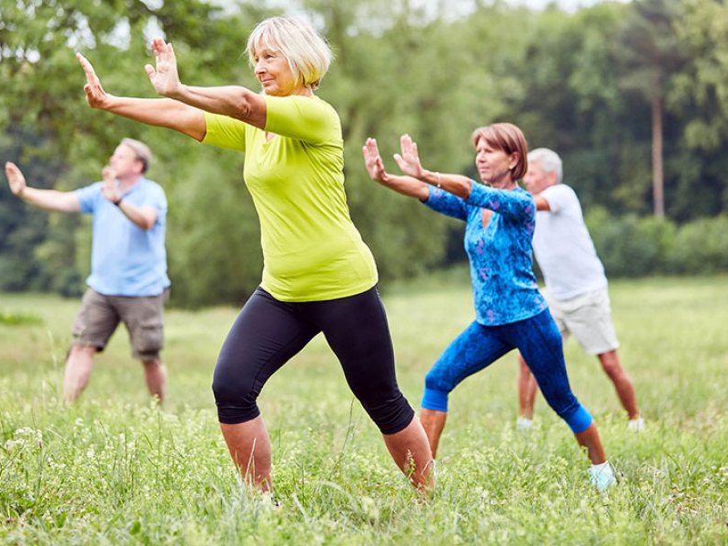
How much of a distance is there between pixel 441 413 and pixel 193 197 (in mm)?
25898

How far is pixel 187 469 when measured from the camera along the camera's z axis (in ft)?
13.5

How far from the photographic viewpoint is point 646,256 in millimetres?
44417

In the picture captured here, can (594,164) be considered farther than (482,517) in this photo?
Yes

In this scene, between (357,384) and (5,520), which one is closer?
(5,520)

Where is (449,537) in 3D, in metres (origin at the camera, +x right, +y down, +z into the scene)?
(0.31, 0.95, 3.24)

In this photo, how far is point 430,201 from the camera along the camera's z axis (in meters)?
4.79

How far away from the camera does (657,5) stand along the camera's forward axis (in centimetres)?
4845

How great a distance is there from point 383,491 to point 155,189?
3788 mm

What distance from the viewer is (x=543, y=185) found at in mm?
6965

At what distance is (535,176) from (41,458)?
430cm

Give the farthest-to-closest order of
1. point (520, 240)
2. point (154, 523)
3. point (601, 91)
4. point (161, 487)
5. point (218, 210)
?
point (601, 91), point (218, 210), point (520, 240), point (161, 487), point (154, 523)

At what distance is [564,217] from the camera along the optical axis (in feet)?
22.3

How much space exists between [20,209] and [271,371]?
59617mm

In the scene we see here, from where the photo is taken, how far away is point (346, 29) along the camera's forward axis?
2917cm

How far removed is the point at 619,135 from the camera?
186 feet

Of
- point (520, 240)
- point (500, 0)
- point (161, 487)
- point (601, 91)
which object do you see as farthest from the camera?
point (601, 91)

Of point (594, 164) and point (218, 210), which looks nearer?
point (218, 210)

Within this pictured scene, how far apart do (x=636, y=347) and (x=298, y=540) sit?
36.7 feet

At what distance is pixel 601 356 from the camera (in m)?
6.90

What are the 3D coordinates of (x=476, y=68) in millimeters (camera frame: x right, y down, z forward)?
(4052, -7367, 32669)

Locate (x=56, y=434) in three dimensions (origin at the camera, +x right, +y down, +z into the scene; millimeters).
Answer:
(-1535, 807, 4523)

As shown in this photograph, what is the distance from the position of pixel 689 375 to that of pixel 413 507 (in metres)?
6.67
